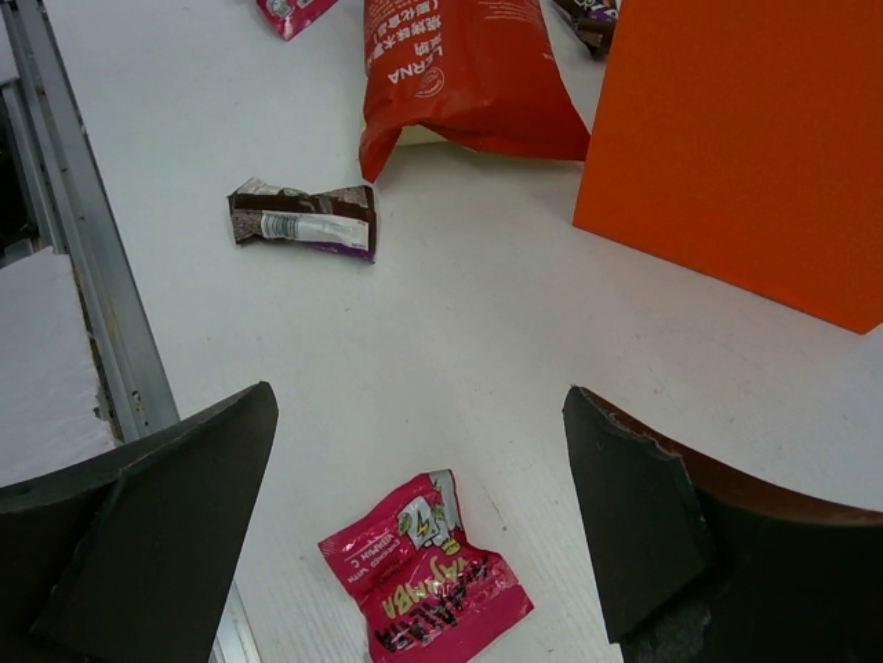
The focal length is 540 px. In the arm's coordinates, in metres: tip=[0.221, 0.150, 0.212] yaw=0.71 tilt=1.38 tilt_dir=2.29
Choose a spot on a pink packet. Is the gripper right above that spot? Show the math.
Pink packet: at (436, 597)
Going straight down, the gripper lands at: (446, 518)
Offset right in the image ≈ -0.005 m
Offset up in the image ≈ -0.042 m
Image right, in the arm's axes = (cos(yaw), sin(yaw)) = (cos(0.71), sin(0.71)) = (0.758, 0.652)
Image up, in the arm's axes = (-sin(yaw), cos(yaw)) = (-0.652, 0.758)
Move = offset right × image right + offset up × image up = -0.005 × (0.758, 0.652) + (-0.042) × (-0.652, 0.758) = (0.024, -0.035) m
Goal = tip + move = (0.221, 0.150) + (0.024, -0.035) = (0.245, 0.115) m
Distance to move = √(0.024² + (-0.035)²) = 0.042 m
Lined up (within 0.02 m)? 0.042 ≥ 0.02, so no
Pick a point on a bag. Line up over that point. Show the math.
Bag: at (464, 69)
Going straight down, the gripper lands at: (446, 518)
Offset right in the image ≈ 0.014 m
Offset up in the image ≈ 0.291 m
Image right, in the arm's axes = (cos(yaw), sin(yaw)) = (cos(0.71), sin(0.71)) = (0.758, 0.652)
Image up, in the arm's axes = (-sin(yaw), cos(yaw)) = (-0.652, 0.758)
Move = offset right × image right + offset up × image up = 0.014 × (0.758, 0.652) + 0.291 × (-0.652, 0.758) = (-0.179, 0.230) m
Goal = tip + move = (0.221, 0.150) + (-0.179, 0.230) = (0.042, 0.380) m
Distance to move = √((-0.179)² + 0.230²) = 0.291 m
Already lined up (within 0.02 m)? 0.291 ≥ 0.02, so no
